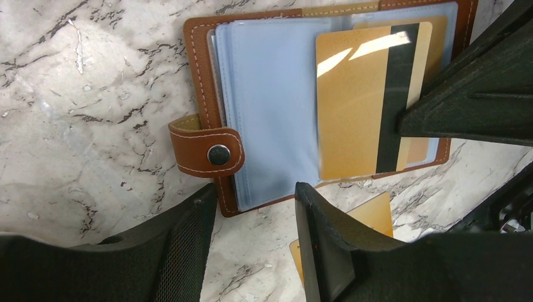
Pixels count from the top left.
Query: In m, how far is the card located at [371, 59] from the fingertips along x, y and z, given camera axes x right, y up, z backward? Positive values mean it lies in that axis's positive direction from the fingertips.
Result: (0.059, 0.066, 0.013)
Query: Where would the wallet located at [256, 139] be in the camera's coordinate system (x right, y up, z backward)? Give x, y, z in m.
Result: (-0.007, 0.007, -0.139)
